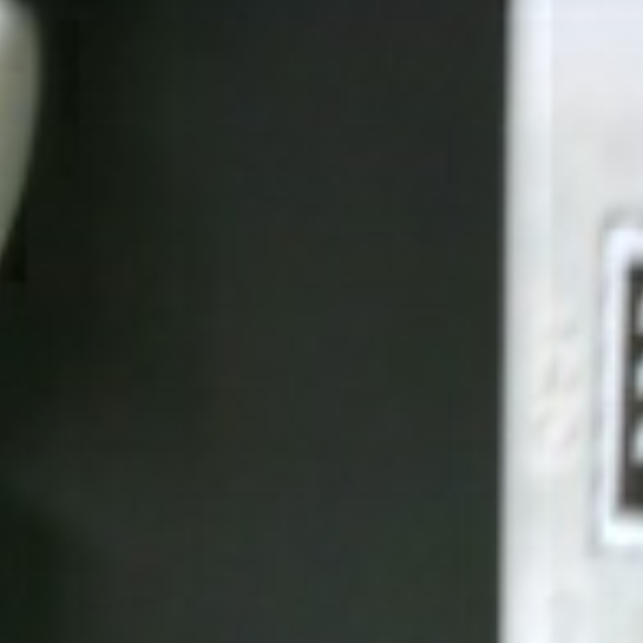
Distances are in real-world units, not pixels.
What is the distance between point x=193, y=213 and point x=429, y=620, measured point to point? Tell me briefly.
Somewhere around 0.049 m.
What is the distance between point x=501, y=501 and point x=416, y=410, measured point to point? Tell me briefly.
Somewhere around 0.019 m.
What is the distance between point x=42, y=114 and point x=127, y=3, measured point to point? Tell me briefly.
Somewhere around 0.017 m.
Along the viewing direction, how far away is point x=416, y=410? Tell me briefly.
Approximately 0.151 m.
